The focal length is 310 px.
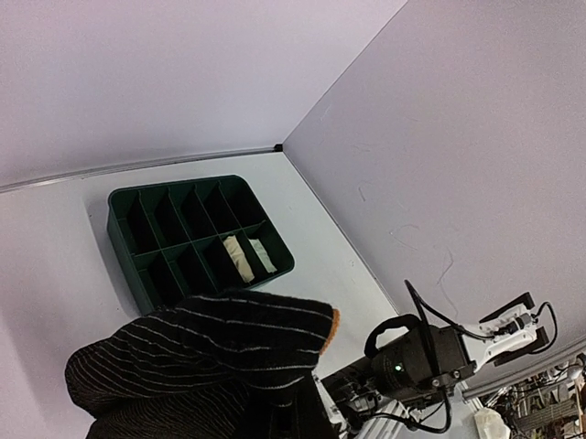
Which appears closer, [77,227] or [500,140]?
[77,227]

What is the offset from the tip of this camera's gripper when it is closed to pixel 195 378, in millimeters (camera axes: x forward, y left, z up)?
(6, 32, -6)

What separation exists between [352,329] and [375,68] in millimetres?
707

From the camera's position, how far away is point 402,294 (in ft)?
2.934

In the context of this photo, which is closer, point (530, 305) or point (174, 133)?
point (530, 305)

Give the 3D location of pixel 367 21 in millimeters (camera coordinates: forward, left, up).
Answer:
(681, -215, 497)

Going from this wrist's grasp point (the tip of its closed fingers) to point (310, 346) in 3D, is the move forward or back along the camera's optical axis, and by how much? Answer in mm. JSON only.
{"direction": "back", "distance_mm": 17}

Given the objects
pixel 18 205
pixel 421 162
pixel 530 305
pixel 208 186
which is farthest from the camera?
pixel 421 162

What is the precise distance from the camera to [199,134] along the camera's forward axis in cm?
71.7

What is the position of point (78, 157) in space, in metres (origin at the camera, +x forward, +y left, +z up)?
(0.510, 0.401, 0.110)

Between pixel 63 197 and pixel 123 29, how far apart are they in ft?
1.044

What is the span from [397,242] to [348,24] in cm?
61.6

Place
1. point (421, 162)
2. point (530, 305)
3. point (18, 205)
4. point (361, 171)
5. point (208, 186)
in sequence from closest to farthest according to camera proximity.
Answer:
point (530, 305) → point (18, 205) → point (208, 186) → point (421, 162) → point (361, 171)

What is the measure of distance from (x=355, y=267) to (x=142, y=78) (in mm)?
717

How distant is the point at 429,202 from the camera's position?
0.788m

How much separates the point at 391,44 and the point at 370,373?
2.690 feet

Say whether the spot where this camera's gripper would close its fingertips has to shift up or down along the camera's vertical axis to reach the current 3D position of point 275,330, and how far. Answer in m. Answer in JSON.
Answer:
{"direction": "up", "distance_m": 0.022}

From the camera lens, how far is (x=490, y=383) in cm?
73.9

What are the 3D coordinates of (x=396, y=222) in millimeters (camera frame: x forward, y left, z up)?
(863, -326, -25)

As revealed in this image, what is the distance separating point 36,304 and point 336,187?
84.5cm

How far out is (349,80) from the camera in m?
0.853

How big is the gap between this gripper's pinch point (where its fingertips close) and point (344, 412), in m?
0.191

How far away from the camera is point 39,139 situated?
0.407 meters

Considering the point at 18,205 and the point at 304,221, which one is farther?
the point at 304,221

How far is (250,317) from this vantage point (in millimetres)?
84

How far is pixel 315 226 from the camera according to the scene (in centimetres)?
87.3

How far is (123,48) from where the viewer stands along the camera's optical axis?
1.266 feet
